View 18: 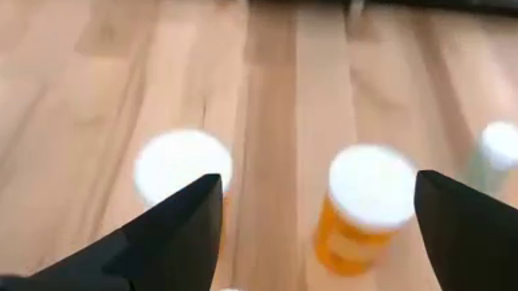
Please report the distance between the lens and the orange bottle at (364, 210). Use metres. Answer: The camera is 0.195 m from the orange bottle at (364, 210).
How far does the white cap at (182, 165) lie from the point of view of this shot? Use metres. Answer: 0.202 m, roughly.
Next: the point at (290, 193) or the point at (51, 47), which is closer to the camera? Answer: The point at (290, 193), I think.
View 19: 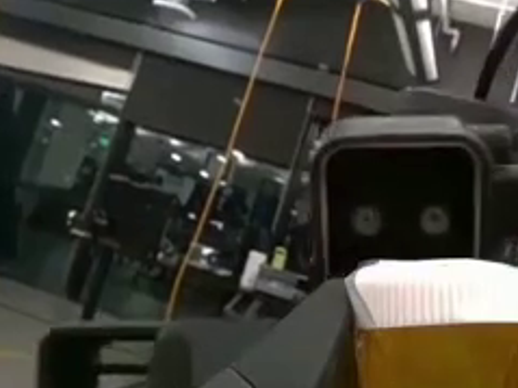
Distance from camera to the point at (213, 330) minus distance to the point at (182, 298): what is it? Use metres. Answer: -4.901 m, approximately.
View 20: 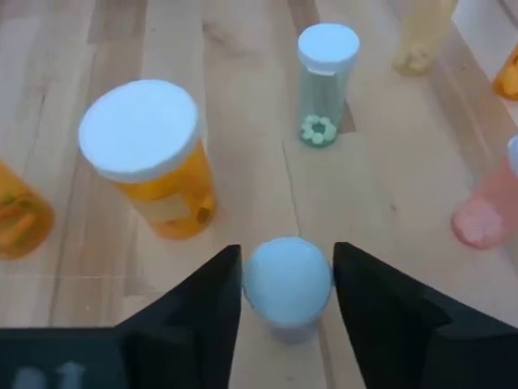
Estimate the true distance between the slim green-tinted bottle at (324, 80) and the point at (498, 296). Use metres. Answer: About 0.123 m apart.
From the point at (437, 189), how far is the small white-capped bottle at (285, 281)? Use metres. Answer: Close to 0.121 m.
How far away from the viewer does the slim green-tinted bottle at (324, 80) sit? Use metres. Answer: Estimated at 0.157 m.
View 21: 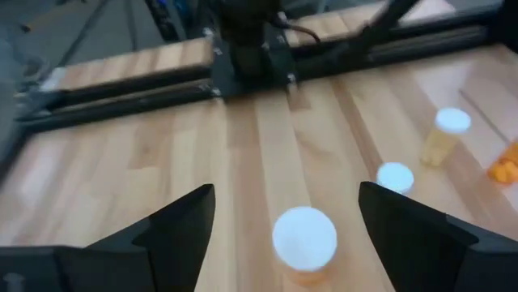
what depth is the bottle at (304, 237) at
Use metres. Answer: 0.182 m, roughly.
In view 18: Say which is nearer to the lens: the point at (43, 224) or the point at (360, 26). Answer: The point at (43, 224) is closest.
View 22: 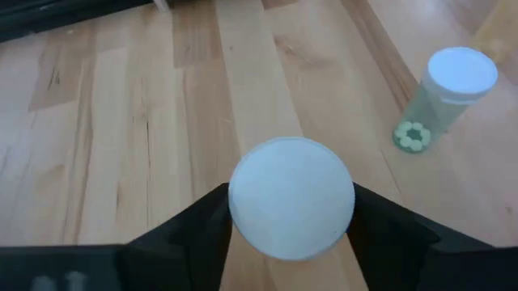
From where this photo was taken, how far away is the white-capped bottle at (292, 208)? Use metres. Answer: Roughly 0.089 m.
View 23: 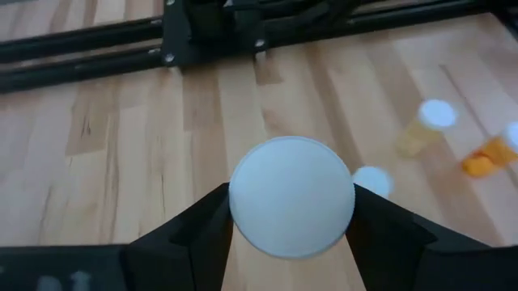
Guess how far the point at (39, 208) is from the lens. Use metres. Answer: Its depth is about 0.256 m.
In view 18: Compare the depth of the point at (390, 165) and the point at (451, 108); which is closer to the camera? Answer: It's the point at (390, 165).
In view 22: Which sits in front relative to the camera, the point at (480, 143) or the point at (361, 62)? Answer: The point at (480, 143), I think.
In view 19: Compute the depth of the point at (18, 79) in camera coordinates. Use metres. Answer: Roughly 5.752 m from the viewpoint.
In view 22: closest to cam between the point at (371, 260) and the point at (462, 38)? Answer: The point at (371, 260), by the look of it.
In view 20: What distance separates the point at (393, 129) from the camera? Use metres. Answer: Maybe 0.204 m.
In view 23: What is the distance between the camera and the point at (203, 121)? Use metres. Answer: Its depth is about 0.291 m.
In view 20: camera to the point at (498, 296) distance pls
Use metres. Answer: About 0.154 m.
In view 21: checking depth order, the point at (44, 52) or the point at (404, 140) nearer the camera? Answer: The point at (404, 140), I think.
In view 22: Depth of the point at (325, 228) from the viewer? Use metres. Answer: The point at (325, 228) sits about 0.086 m away.
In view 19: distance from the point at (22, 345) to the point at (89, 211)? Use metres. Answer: ~1.118 m
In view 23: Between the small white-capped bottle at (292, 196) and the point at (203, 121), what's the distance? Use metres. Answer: approx 0.218 m
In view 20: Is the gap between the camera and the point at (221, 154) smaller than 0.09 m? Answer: no
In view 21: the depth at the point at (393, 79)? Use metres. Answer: Around 0.364 m.
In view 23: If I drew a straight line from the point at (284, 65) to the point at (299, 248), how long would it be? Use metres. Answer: The distance is about 0.270 m.
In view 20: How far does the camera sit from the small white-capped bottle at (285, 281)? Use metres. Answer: Maybe 0.101 m.
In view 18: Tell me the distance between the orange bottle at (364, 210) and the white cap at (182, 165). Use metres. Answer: ~0.084 m
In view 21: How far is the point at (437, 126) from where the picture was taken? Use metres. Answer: That's 0.238 m.
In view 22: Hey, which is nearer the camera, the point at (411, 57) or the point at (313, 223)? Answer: The point at (313, 223).
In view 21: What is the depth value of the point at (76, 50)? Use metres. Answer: 2.446 m or so.
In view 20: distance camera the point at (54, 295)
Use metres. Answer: That's 0.165 m.
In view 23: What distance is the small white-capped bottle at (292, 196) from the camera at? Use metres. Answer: Maybe 0.092 m.
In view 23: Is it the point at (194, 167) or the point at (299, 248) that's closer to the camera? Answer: The point at (299, 248) is nearer.
